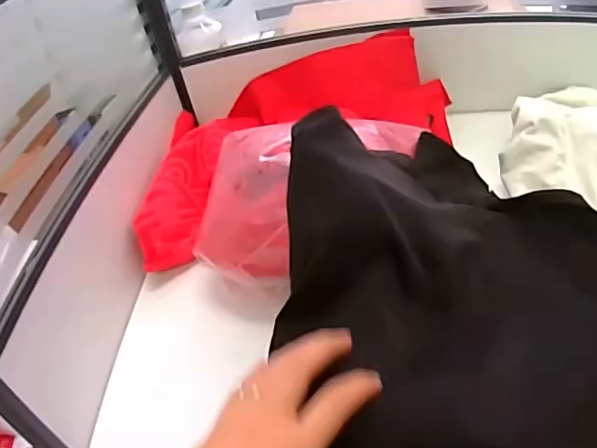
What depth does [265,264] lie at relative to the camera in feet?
1.523

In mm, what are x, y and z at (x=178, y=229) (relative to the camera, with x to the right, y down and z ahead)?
(-126, 2, 583)

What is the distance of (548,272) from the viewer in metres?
0.439

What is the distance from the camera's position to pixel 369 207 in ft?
1.282

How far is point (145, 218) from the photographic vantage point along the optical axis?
573 millimetres

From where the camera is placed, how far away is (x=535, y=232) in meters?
0.469

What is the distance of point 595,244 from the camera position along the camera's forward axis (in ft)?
1.460

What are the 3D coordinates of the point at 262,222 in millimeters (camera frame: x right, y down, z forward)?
(-28, -2, 452)

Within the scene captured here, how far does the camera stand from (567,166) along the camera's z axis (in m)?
0.521

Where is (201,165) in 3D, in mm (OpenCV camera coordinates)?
(-112, -70, 644)

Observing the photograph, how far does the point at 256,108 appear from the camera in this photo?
736 mm

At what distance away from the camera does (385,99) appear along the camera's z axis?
0.671m
